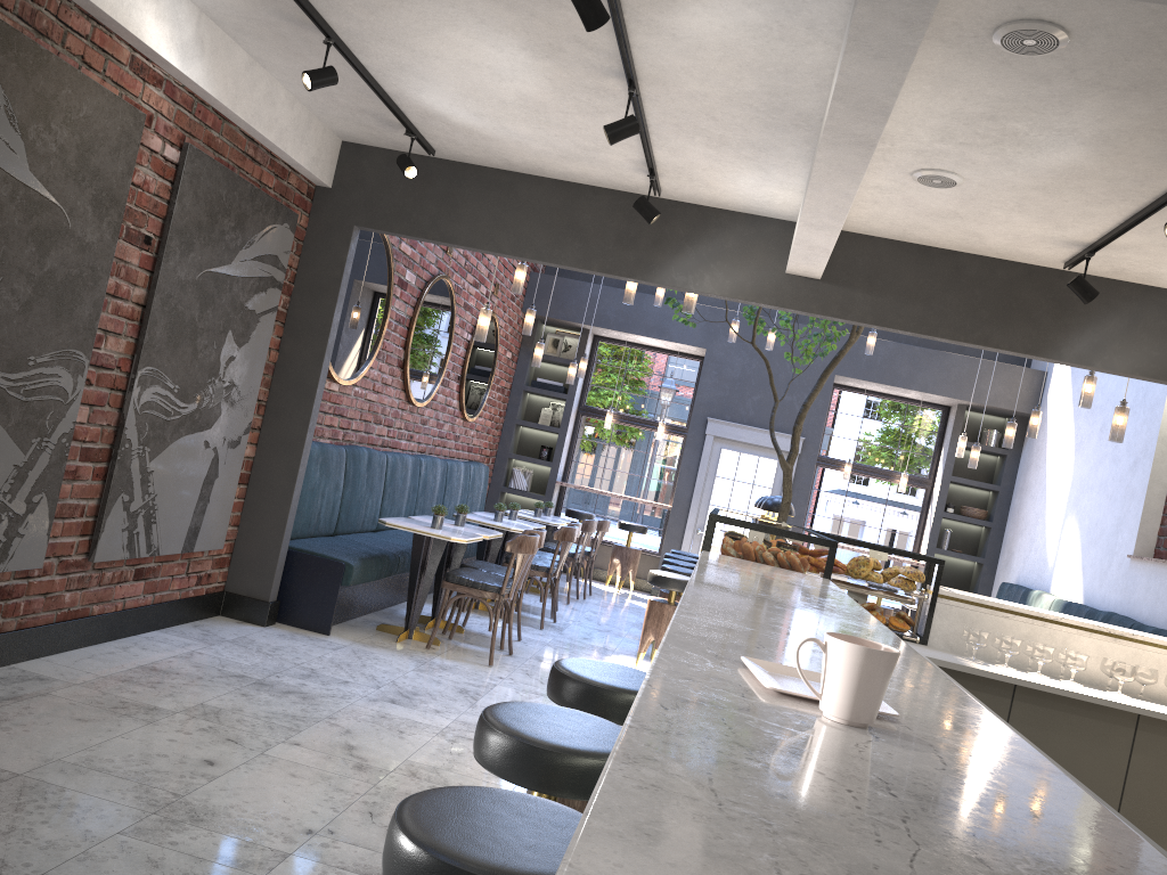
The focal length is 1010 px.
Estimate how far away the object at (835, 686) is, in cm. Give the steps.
Edge pixels: (742, 657), (885, 693)
Physical size ≈ 19.0 cm
Size in the image = √((885 - 742)² + (693 - 657)²) = 147 px
Depth = focal length · physical size / size in the image = 1010 · 19.0 / 147 = 130.5 cm
